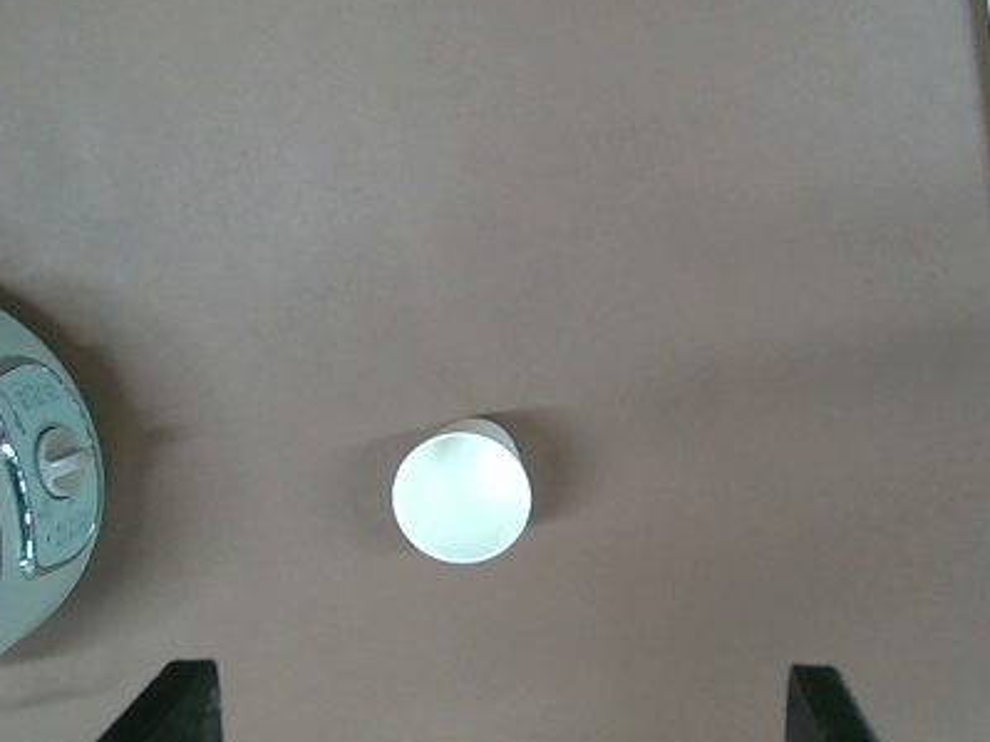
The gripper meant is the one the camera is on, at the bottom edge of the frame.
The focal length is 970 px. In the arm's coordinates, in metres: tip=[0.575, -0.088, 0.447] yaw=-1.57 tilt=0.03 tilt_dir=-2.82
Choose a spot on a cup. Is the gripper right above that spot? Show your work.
Cup: pixel (460, 492)
Where the gripper would land: (540, 365)
Gap right in the image ≈ -0.045 m
Gap up in the image ≈ -0.058 m
Image right, in the arm's axes = (cos(yaw), sin(yaw)) = (cos(-1.57), sin(-1.57)) = (0.001, -1.000)
Image up, in the arm's axes = (-sin(yaw), cos(yaw)) = (1.000, 0.001)
Move = gap right × image right + gap up × image up = -0.045 × (0.001, -1.000) + (-0.058) × (1.000, 0.001) = (-0.058, 0.045) m
Goal = tip + move = (0.575, -0.088) + (-0.058, 0.045) = (0.517, -0.043) m
Length of the move = √((-0.058)² + 0.045²) = 0.073 m
Lined up (within 0.02 m)? 0.073 ≥ 0.02, so no
